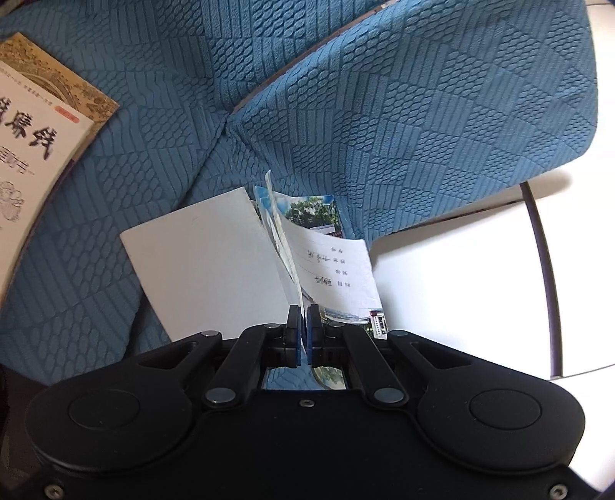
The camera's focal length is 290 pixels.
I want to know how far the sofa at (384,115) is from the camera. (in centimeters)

approximately 33.2 cm

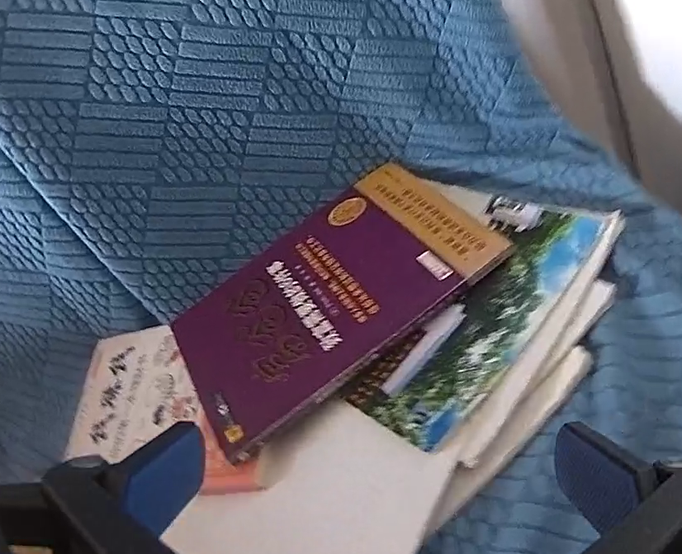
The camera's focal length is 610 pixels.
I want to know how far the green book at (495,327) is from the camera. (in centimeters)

approximately 31.0 cm

